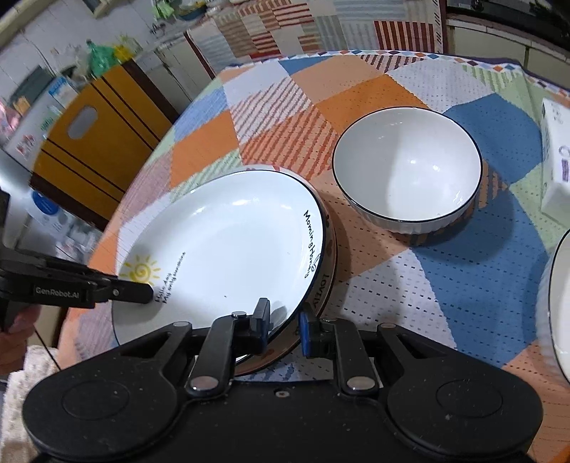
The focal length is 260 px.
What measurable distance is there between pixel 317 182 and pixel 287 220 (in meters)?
0.100

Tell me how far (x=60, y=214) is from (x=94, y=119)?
1132 mm

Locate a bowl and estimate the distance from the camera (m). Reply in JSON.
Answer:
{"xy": [406, 167], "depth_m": 0.222}

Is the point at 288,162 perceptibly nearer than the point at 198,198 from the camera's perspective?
No

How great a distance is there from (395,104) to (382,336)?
0.311 m

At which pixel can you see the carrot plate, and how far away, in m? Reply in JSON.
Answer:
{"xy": [326, 289], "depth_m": 0.157}

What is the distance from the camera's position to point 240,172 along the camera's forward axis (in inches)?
8.77

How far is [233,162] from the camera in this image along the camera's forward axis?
345 mm

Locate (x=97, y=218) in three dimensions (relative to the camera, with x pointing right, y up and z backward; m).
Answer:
(-0.471, 0.073, -0.564)

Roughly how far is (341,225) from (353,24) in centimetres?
112.0

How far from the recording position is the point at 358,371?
61 mm

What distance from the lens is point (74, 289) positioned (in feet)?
0.474

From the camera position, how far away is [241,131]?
37.2cm

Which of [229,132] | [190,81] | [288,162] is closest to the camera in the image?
[288,162]

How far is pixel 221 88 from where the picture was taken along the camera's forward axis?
1.583 feet

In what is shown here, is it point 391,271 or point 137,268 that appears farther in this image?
point 137,268

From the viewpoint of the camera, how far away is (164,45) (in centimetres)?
127.8

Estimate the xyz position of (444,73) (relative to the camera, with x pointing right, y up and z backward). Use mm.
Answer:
(239, 255, -273)

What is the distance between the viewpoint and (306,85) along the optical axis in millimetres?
367
